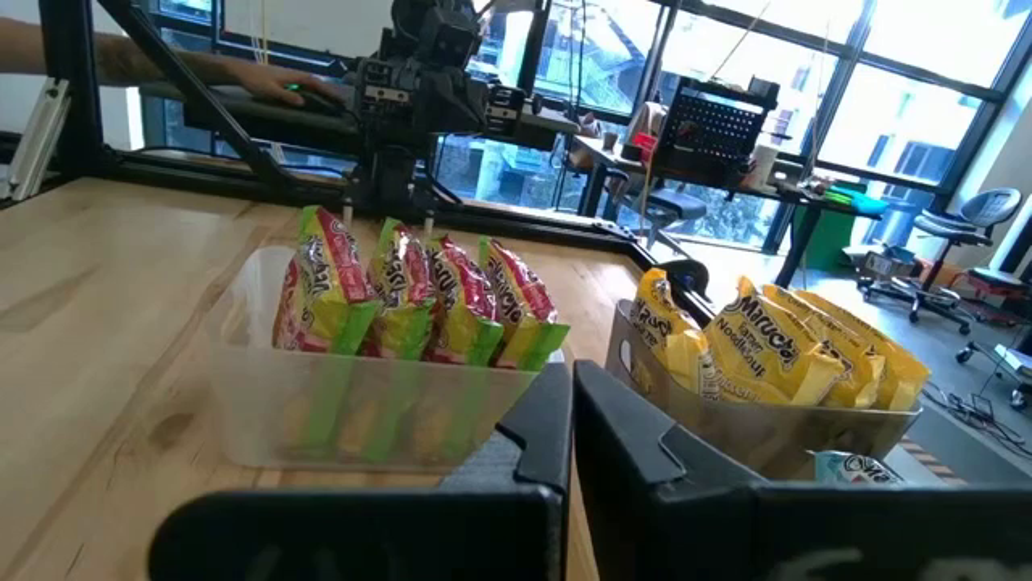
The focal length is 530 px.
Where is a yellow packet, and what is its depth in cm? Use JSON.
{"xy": [779, 368], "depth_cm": 33.9}
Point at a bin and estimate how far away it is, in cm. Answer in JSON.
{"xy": [334, 412], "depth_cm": 28.5}
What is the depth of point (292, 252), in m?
0.380
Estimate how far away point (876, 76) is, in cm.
381.9
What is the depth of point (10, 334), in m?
0.343
